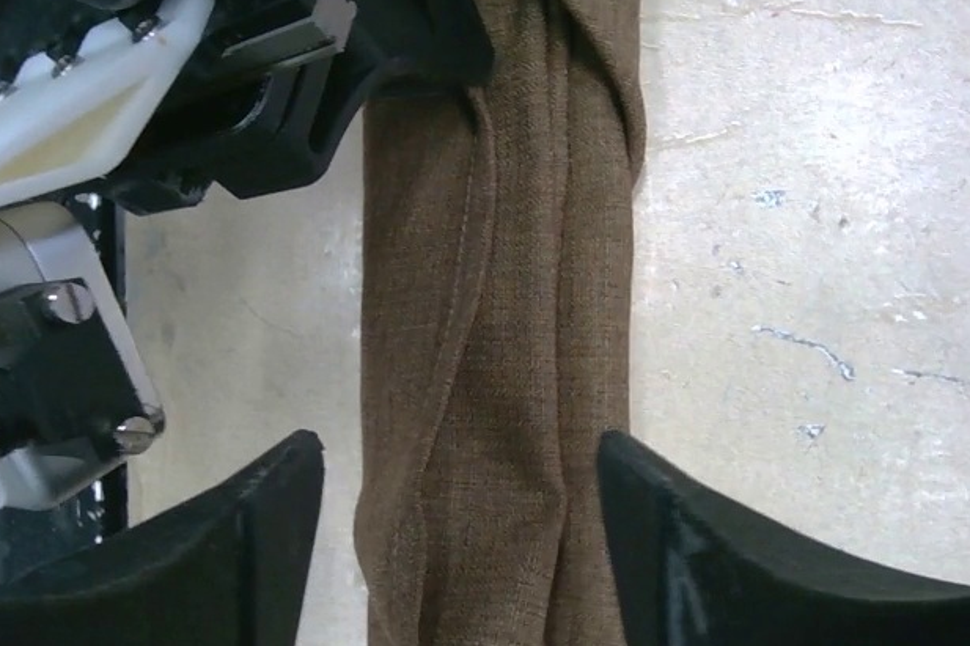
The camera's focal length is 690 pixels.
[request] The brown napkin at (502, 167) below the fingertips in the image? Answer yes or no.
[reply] no
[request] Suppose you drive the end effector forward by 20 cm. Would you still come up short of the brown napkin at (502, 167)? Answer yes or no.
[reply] no
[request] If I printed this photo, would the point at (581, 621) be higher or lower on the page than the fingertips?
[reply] lower
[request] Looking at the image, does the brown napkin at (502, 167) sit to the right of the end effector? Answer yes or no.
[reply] yes
